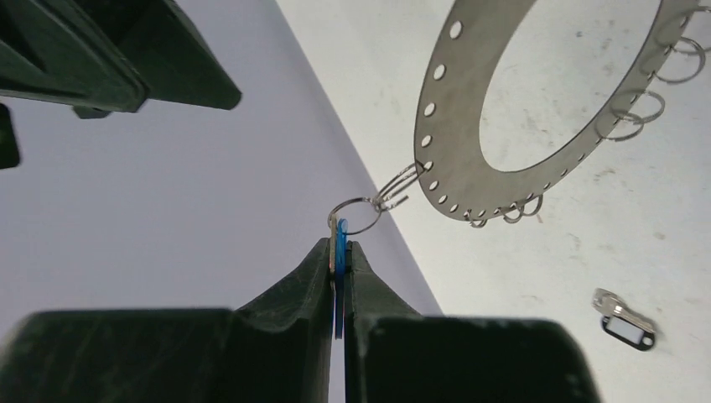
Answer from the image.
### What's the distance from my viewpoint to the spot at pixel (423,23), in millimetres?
About 392 mm from the camera.

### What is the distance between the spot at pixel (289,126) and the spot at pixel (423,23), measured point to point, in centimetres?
Somewhere around 38.9 cm.

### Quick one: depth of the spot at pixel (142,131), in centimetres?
It's 63.4 cm away.

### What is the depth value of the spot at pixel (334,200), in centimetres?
Around 73.0 cm.

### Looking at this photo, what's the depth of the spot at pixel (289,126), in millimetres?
722 mm.

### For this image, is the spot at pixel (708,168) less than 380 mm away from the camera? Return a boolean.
true

